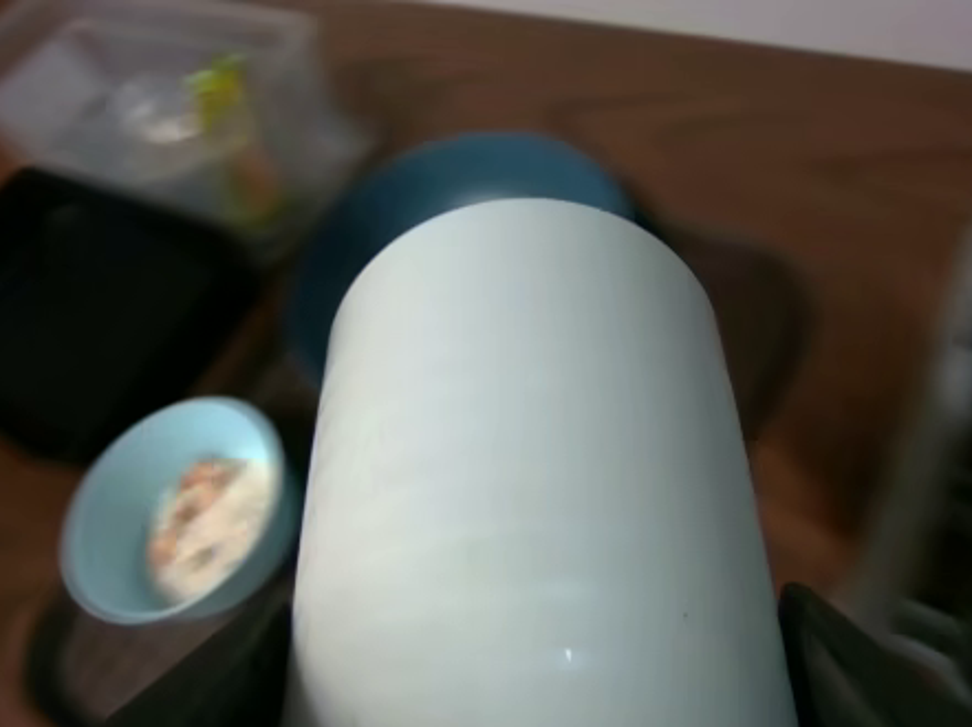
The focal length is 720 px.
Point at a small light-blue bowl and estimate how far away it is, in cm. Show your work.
Pixel: (203, 428)
Endpoints: (61, 560), (287, 474)
Apparent span = sqrt((287 - 61)**2 + (560 - 474)**2) = 242 px
Physical span ~ 12.5 cm
Depth = focal length * physical span / apparent span = 720 * 12.5 / 242 = 37.2 cm
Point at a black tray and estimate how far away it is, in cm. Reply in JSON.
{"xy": [67, 320], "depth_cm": 53.1}
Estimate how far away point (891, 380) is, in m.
0.364
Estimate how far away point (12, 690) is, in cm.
39.1
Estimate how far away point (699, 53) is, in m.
0.522
